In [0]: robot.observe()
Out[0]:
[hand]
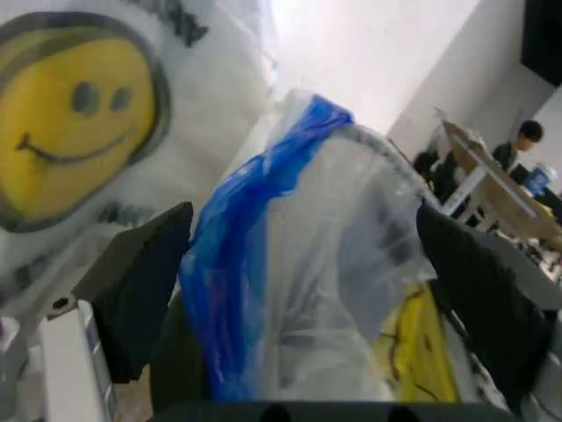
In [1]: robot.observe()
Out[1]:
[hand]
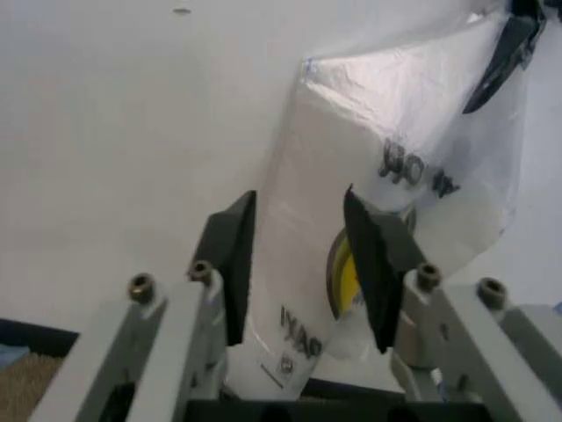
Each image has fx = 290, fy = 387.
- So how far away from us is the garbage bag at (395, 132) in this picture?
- about 0.233 m
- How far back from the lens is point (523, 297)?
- about 0.501 m
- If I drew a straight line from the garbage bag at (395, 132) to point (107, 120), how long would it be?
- about 0.249 m
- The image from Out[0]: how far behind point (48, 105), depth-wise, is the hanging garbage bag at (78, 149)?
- about 0.035 m
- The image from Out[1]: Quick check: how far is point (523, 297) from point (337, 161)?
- about 0.481 m
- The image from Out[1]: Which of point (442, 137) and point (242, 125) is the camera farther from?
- point (242, 125)
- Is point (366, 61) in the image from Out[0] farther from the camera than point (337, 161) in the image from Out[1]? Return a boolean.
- true
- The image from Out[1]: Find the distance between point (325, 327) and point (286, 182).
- about 0.114 m
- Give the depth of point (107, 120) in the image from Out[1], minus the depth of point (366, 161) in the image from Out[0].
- 0.047 m
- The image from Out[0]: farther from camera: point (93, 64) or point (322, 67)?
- point (322, 67)
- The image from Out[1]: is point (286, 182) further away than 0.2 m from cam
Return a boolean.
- true
